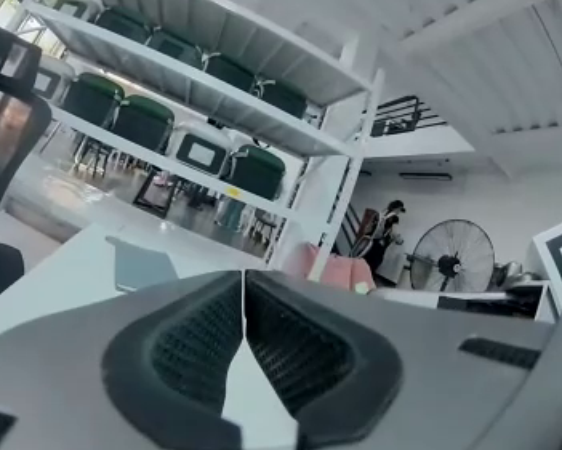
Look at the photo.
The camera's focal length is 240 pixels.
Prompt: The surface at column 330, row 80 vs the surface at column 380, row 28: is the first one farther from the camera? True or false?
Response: False

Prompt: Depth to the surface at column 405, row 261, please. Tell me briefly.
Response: From the viewpoint of this photo, the surface at column 405, row 261 is 5.02 m away.

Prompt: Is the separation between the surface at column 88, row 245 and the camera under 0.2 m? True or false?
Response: False

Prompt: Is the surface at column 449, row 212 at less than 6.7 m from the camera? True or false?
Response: True

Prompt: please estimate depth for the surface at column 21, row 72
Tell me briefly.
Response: The camera is separated from the surface at column 21, row 72 by 0.38 m.

